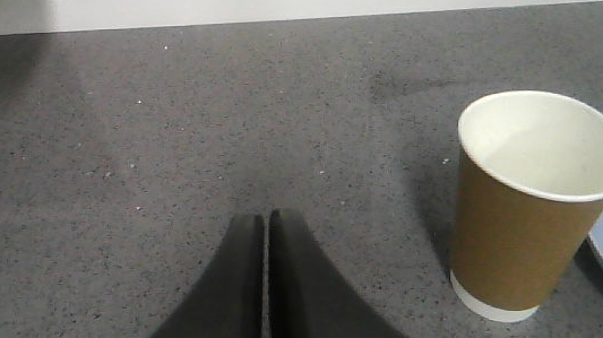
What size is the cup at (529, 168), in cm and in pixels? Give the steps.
True span ≈ 14.2 cm
Edges: (451, 282), (577, 100)
Span in pixels = √((577 - 451)² + (282 - 100)²) = 221 px
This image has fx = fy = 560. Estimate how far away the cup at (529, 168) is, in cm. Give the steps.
Distance from the camera = focal length × true span / span in pixels = 560 × 14.2 / 221 = 36.0 cm
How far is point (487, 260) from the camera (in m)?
0.336
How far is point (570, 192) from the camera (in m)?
0.335
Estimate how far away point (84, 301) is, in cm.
38.2
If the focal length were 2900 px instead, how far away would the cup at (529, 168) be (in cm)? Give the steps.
Distance from the camera = focal length × true span / span in pixels = 2900 × 14.2 / 221 = 186.3 cm
